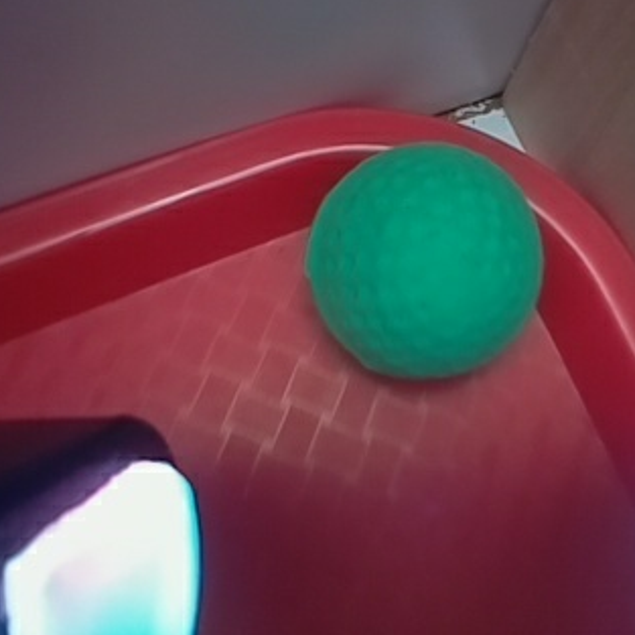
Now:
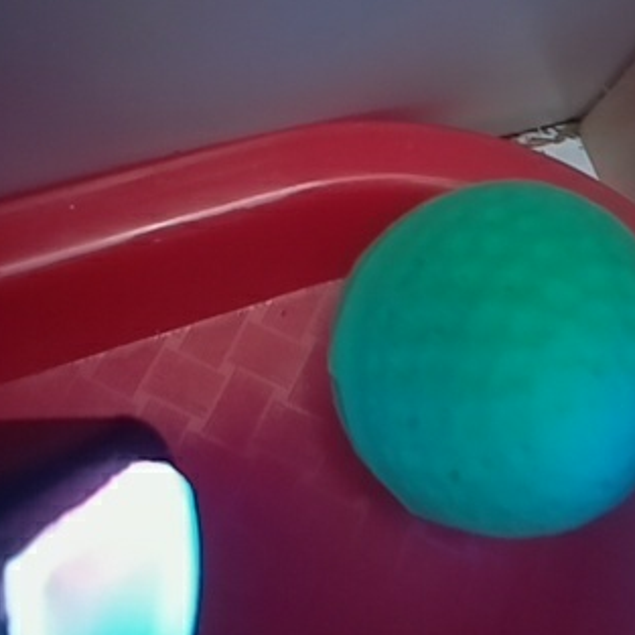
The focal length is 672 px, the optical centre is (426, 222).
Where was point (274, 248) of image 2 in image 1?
[261, 207]
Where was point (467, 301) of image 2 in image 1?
[374, 227]
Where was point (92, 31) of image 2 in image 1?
[119, 68]
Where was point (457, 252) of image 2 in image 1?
[368, 196]
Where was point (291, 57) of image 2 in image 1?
[254, 71]
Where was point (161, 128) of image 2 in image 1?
[171, 126]
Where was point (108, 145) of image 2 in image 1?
[136, 140]
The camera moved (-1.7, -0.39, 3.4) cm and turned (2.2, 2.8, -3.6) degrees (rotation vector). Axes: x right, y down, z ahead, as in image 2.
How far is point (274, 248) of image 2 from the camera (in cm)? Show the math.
Same point in image 1: (261, 207)
Lens distortion: small
With the camera's turn undone = (261, 207) rotated by (-2.2, -2.8, 3.6) degrees = (226, 221)
Disparity in x = 226 - 274 = -48 px
Pixels from centre = 226 - 426 = -200 px
Depth = (focal length × move right - pixels from centre × move ahead) / disparity = (672 × (-1.7) - (-200) × 3.4) / (-48) = (-1142.4 - (-680)) / (-48) = -462.4 / (-48) = 9.6 cm
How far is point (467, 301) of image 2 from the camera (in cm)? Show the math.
Same point in image 1: (374, 227)
Lens distortion: small
With the camera's turn undone = (374, 227) rotated by (-2.2, -2.8, 3.6) degrees = (340, 249)
Disparity in x = 340 - 467 = -127 px
Pixels from centre = 340 - 426 = -86 px
Depth = (focal length × move right - pixels from centre × move ahead) / disparity = (672 × (-1.7) - (-86) × 3.4) / (-127) = (-1142.4 - (-292.4)) / (-127) = -850 / (-127) = 6.7 cm
